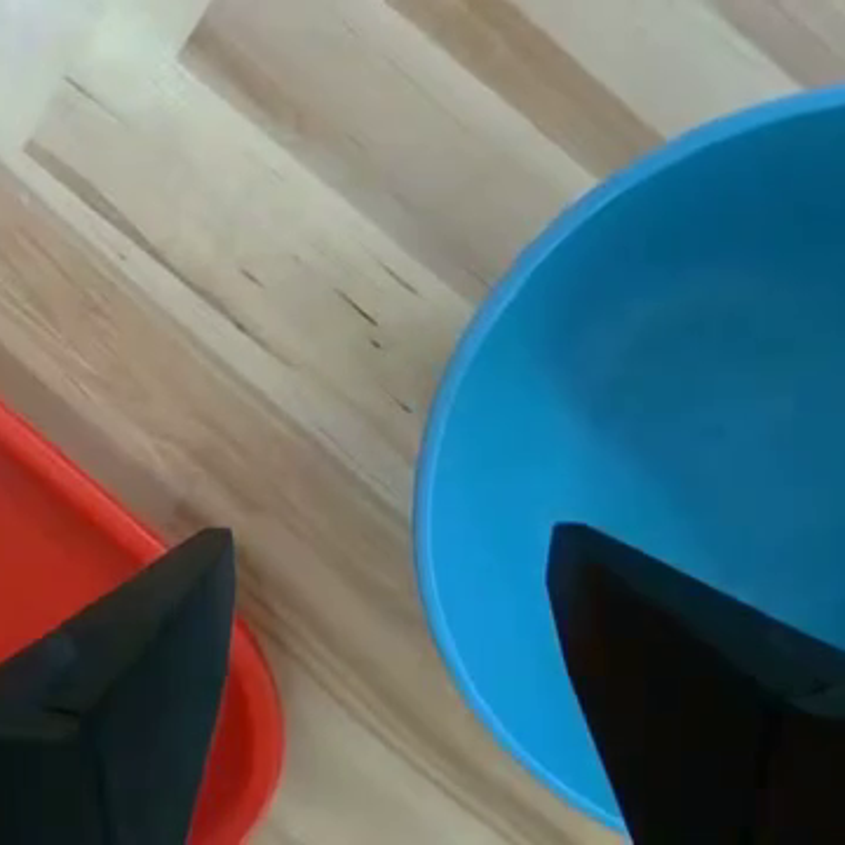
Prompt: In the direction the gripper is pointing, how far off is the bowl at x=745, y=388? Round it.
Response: 9 cm.

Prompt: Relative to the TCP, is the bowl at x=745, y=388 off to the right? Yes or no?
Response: Yes.

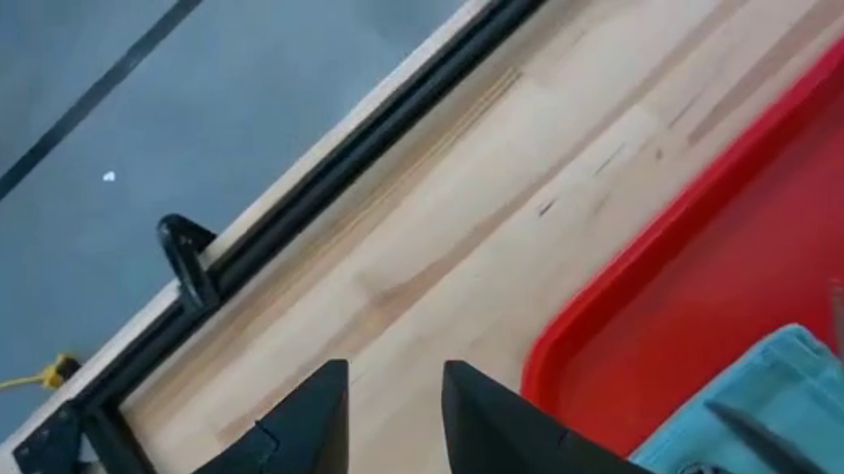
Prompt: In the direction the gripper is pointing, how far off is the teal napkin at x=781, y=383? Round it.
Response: 14 cm.

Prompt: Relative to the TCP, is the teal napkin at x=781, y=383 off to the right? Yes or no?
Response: Yes.

